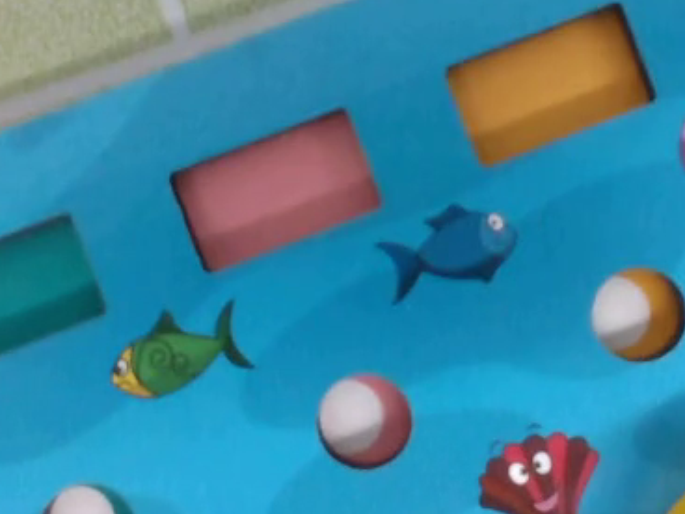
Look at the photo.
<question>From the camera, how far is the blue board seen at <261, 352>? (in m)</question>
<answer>0.149m.</answer>
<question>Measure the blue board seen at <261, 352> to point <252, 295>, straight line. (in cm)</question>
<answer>Just about 0.8cm.</answer>
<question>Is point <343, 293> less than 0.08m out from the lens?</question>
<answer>no</answer>
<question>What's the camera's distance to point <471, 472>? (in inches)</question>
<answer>Point <471, 472> sits about 5.9in away.</answer>
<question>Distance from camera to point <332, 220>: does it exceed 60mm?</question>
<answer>yes</answer>
